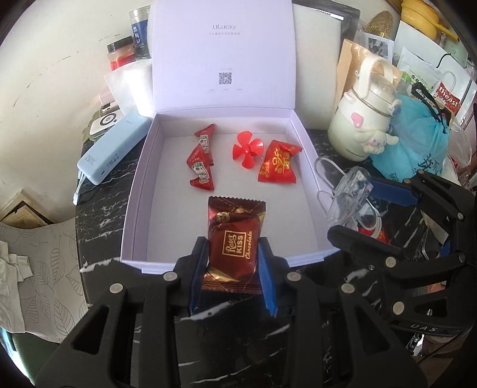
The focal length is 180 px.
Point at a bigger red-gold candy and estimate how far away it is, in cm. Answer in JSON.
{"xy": [277, 164], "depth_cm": 24.7}
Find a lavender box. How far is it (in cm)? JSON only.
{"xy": [136, 191], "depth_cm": 18.8}
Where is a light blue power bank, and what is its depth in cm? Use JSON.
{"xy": [113, 149], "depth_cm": 25.2}
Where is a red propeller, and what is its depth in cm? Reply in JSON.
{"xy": [247, 149], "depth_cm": 25.4}
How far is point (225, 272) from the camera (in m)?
0.108
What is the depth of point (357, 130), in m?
0.222
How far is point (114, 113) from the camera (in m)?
0.321
